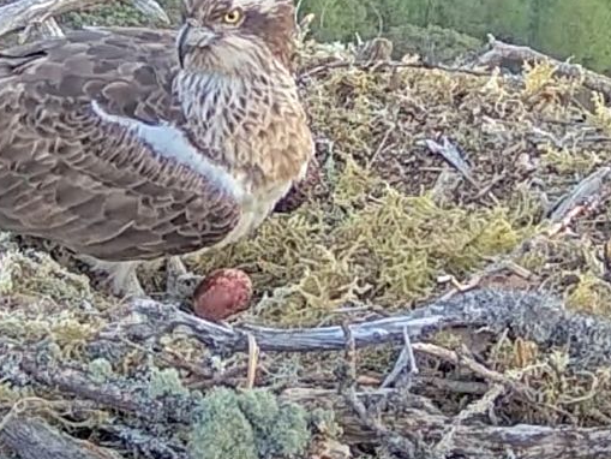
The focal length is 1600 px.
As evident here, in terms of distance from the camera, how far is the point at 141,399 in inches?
116

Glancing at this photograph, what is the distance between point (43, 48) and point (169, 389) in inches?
60.1

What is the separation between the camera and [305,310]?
3661 millimetres

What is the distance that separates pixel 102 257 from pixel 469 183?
999 millimetres

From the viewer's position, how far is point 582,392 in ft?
10.2

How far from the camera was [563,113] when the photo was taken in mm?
4530

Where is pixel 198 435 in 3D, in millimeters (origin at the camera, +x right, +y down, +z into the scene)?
(-188, 362, 2848)

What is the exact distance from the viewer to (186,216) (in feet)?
12.7

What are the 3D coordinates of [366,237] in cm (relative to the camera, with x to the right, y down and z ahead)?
(15, 2, 398)

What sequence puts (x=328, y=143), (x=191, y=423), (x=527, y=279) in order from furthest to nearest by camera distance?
(x=328, y=143)
(x=527, y=279)
(x=191, y=423)

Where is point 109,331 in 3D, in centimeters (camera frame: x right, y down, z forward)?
(-39, 20, 326)

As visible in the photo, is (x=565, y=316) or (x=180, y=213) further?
(x=180, y=213)

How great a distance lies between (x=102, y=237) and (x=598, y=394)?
4.53 feet

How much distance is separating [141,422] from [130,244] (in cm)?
100

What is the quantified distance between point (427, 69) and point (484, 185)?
636 millimetres

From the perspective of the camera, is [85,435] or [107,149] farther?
[107,149]

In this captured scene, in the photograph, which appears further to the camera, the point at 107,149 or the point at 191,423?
the point at 107,149

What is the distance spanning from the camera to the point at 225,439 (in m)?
2.81

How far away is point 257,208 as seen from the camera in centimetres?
396

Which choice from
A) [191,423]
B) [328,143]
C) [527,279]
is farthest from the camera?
[328,143]

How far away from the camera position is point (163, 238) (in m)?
3.91

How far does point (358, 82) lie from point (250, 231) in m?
0.86

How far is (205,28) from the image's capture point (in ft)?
12.6
